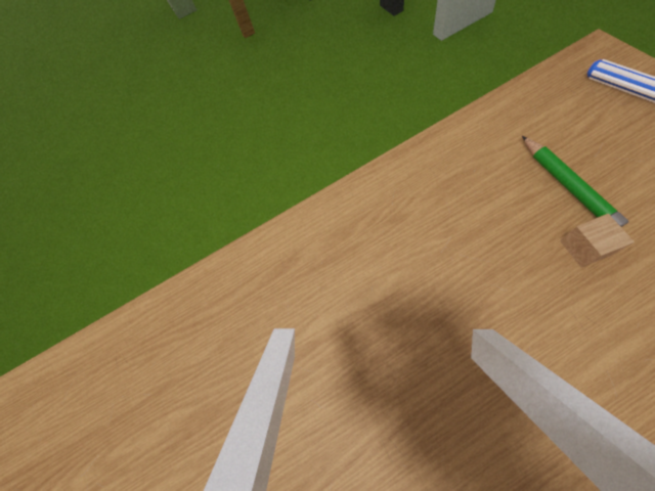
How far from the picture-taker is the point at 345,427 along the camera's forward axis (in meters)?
0.241

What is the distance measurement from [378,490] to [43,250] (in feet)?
6.621

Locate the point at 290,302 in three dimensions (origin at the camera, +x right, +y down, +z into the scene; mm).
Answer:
(-34, 52, 289)

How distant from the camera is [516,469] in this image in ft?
0.703

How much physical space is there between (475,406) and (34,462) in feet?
1.200

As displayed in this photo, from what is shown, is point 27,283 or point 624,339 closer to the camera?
point 624,339

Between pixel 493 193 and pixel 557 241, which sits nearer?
pixel 557 241

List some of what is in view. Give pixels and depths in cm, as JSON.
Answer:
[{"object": "screwdriver", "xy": [623, 79], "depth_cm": 31.4}, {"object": "marker", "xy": [573, 182], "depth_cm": 27.9}, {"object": "block", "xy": [596, 240], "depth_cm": 24.1}]

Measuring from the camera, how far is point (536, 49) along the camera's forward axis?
160.9 cm

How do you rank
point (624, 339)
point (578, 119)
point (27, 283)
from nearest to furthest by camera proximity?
1. point (624, 339)
2. point (578, 119)
3. point (27, 283)

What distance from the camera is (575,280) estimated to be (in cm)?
25.7

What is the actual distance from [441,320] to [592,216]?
16.4 cm

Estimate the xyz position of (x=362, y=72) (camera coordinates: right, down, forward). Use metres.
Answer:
(0.196, -0.963, 1.749)

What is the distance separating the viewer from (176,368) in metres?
0.281

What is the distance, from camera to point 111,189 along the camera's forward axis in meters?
1.691

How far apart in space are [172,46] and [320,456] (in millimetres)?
2671

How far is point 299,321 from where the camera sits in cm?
28.0

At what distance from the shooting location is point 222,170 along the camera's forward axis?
1619 millimetres
